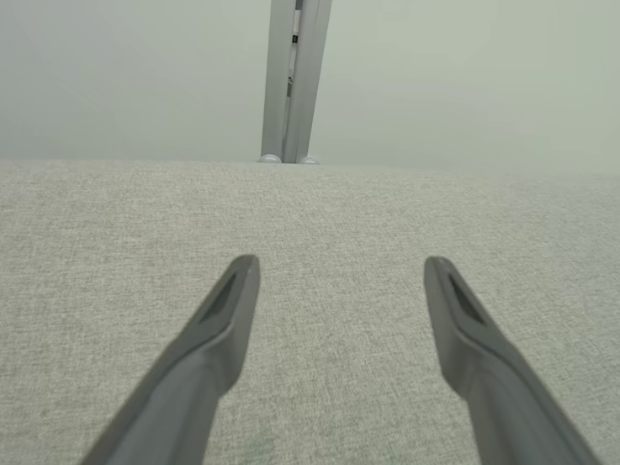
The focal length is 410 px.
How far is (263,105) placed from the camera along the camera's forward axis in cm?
60.1

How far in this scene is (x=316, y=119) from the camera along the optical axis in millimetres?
637

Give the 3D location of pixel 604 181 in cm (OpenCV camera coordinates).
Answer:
(33.0, -5.8, 43.9)

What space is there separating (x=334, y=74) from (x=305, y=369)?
52.4 centimetres

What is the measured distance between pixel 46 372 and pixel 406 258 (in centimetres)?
18.2

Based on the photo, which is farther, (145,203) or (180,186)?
(180,186)

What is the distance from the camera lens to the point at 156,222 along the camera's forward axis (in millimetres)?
240

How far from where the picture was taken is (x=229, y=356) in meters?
0.08

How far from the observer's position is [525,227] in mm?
296

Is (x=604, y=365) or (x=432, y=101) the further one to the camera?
(x=432, y=101)

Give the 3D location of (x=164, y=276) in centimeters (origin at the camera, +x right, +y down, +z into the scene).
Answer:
(-7.1, 2.1, 20.2)

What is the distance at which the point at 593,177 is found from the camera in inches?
17.57

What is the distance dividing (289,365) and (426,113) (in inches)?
23.75

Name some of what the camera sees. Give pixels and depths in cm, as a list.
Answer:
- grey metal post (295, 59): 58.2 cm

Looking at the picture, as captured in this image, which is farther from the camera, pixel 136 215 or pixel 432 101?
pixel 432 101

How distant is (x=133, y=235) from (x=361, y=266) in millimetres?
126

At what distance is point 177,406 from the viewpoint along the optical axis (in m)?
0.07

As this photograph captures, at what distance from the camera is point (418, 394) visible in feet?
0.54
